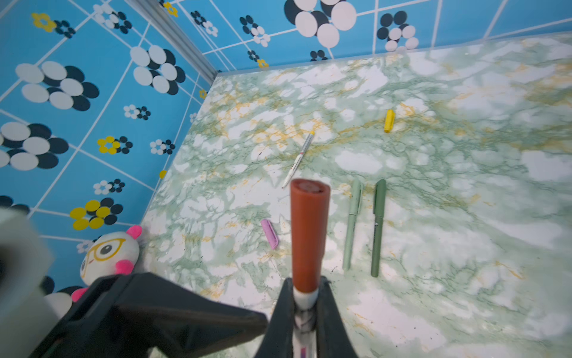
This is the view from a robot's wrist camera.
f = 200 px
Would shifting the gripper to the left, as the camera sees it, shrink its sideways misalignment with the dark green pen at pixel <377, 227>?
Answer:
no
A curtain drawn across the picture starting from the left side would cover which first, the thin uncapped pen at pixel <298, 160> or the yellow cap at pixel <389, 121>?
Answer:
the thin uncapped pen
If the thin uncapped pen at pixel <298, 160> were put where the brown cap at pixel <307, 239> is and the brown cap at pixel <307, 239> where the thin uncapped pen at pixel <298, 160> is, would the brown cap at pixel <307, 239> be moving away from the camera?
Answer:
yes
